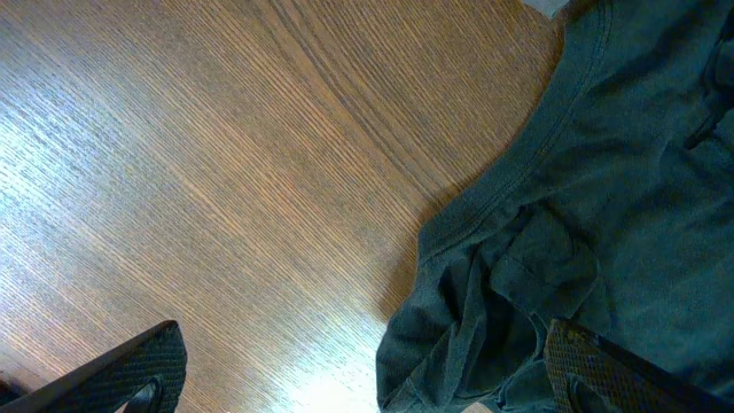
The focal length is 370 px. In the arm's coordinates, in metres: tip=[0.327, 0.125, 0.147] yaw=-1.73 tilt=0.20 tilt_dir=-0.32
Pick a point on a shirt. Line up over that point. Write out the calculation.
Shirt: pixel (516, 275)
Where the gripper would land: (359, 197)
Gap right in the picture: about 0.105 m
Gap up in the picture: about -0.049 m
Picture right, in the arm's axes = (cos(yaw), sin(yaw)) = (cos(-1.73), sin(-1.73)) = (-0.159, -0.987)
Picture up, in the arm's axes = (-sin(yaw), cos(yaw)) = (0.987, -0.159)
Move = gap right * picture right + gap up * picture up = 0.105 * (-0.159, -0.987) + (-0.049) * (0.987, -0.159) = (-0.065, -0.096) m
Target = tip + move = (0.327, 0.125) + (-0.065, -0.096) = (0.262, 0.029) m
Distance to move = sqrt((-0.065)^2 + (-0.096)^2) = 0.116 m
Lined up before moving (within 0.02 m)? 0.116 >= 0.02, so no
